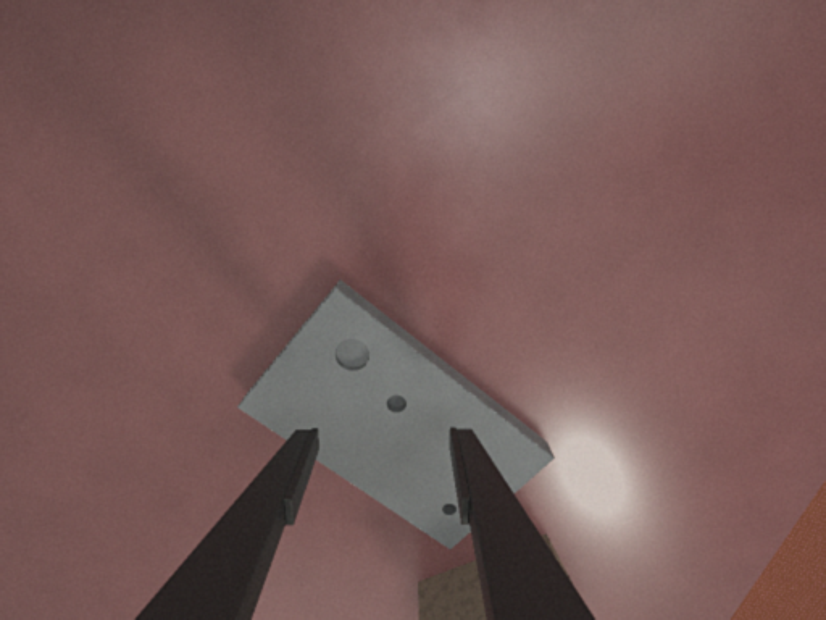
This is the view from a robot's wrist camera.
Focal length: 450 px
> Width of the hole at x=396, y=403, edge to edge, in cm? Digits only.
0.9
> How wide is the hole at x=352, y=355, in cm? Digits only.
1.4
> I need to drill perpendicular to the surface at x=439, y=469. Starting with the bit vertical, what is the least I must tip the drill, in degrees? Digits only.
0
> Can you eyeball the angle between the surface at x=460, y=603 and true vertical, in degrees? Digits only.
0
